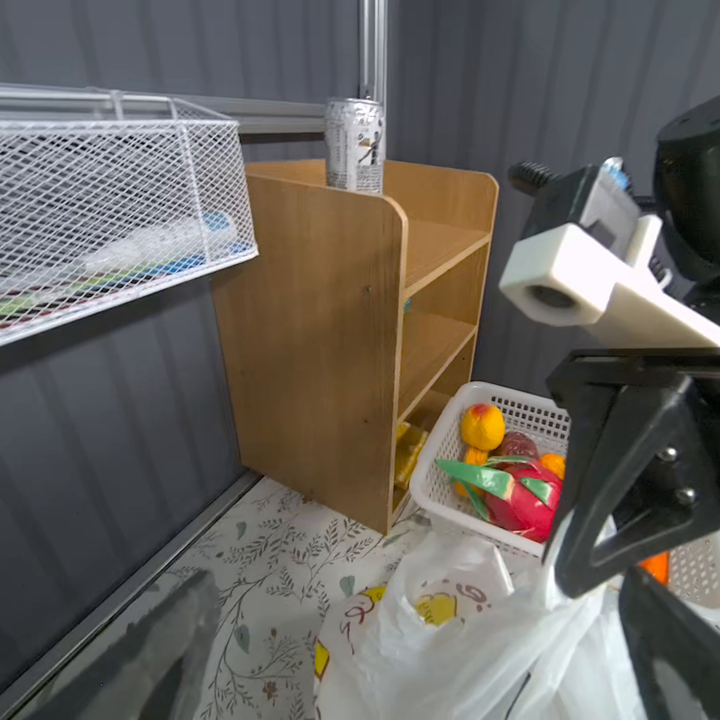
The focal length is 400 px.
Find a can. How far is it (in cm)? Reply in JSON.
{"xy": [353, 118], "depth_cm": 36.6}
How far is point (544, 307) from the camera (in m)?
0.160
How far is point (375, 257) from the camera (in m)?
0.385
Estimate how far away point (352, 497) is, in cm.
54.3
